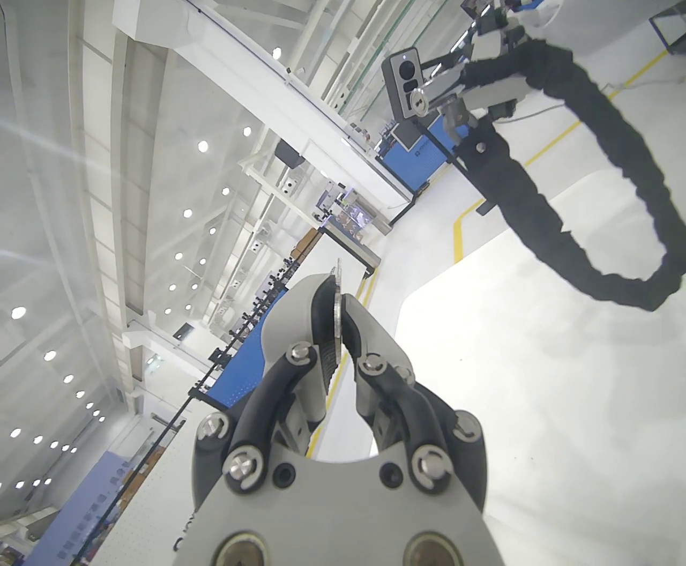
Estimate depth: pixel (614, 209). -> 1.3 feet
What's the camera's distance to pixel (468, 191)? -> 9.7 feet
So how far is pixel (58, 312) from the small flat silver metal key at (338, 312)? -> 24.1 feet
